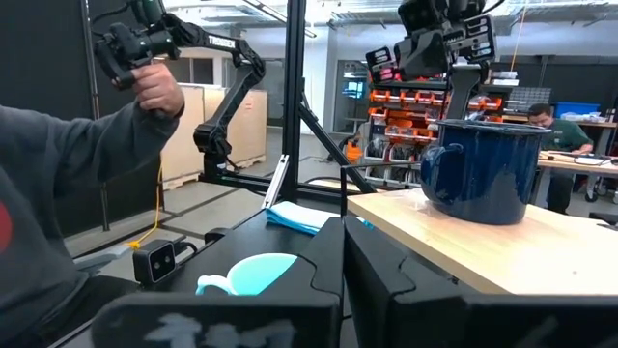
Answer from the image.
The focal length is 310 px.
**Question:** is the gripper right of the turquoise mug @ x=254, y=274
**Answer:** Yes.

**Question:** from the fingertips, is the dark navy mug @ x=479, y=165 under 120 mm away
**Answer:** No.

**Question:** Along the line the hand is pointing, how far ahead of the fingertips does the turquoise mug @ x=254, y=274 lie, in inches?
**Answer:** 6.2 in.

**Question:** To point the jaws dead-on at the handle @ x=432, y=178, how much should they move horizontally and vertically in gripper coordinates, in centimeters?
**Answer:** Right: 10.4 cm, down: 5.0 cm.

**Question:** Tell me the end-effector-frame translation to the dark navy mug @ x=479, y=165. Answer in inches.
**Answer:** Right: 5.6 in, down: 1.4 in, forward: 6.8 in.

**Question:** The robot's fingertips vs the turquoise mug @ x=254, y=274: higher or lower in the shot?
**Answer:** Higher.

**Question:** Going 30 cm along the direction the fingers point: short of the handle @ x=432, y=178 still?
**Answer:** No.

